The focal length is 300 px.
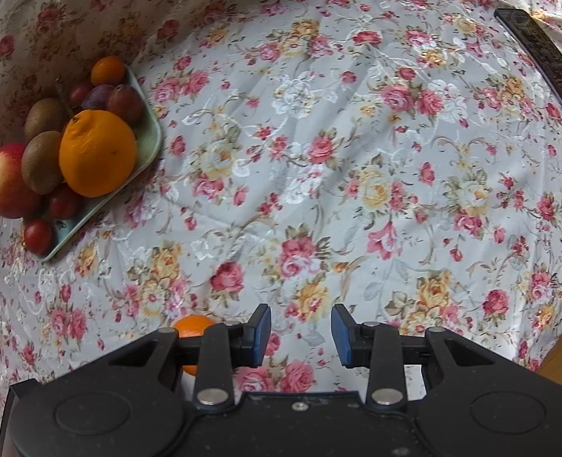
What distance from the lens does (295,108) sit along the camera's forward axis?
0.723 feet

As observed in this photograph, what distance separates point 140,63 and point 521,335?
1.393 feet

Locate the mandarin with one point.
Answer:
[193, 330]

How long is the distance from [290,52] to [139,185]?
172 mm

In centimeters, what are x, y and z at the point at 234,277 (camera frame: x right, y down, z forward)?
(-3.2, 3.4, 20.4)

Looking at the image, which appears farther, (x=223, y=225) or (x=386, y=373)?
(x=223, y=225)

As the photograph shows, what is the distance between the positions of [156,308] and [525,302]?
0.965 ft

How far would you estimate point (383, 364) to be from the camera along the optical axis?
6.7 centimetres

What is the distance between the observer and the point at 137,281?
0.211 meters

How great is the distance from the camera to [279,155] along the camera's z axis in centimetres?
21.3

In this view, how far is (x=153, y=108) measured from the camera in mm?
237

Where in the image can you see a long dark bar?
(543, 58)

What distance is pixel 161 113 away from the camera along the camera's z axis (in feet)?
0.768

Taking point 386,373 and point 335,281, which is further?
point 335,281

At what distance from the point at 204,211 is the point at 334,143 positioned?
10.7 cm

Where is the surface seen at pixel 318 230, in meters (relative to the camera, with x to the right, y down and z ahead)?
(0.025, 0.001, 0.203)

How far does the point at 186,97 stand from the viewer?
234mm

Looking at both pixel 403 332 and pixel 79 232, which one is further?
pixel 79 232

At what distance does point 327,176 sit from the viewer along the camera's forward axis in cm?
20.4
